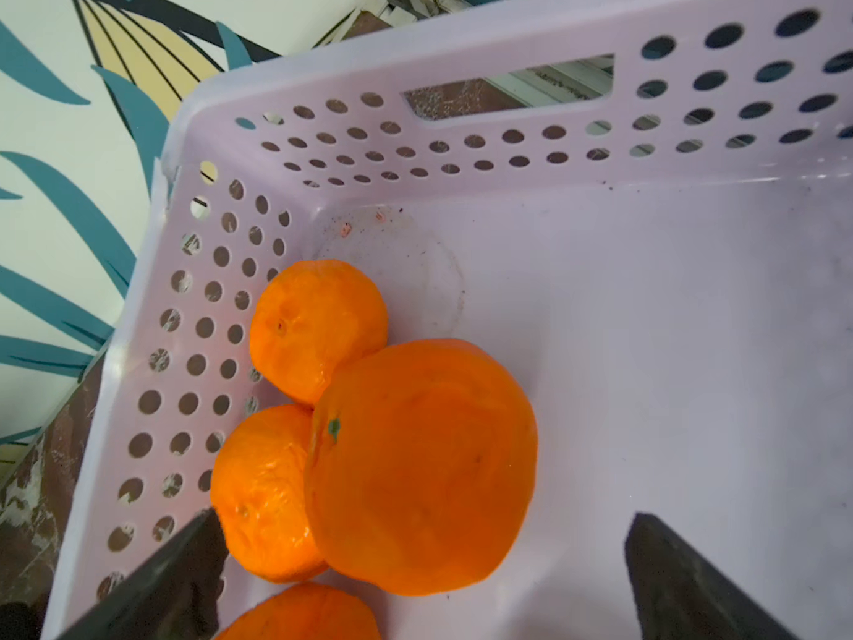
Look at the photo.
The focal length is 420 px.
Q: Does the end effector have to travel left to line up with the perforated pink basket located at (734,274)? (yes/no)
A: No.
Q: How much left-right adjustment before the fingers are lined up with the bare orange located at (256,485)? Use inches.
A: Around 2.5 in to the left.
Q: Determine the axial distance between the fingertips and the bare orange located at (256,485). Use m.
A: Around 0.050 m forward.
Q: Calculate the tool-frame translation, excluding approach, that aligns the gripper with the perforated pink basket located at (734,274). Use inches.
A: It's 4.5 in to the right and 1.1 in up.
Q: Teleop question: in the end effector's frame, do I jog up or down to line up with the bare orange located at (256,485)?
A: In the gripper's own frame, the vertical direction toward the bare orange located at (256,485) is down.
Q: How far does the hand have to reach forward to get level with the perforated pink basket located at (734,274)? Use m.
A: About 0.078 m.
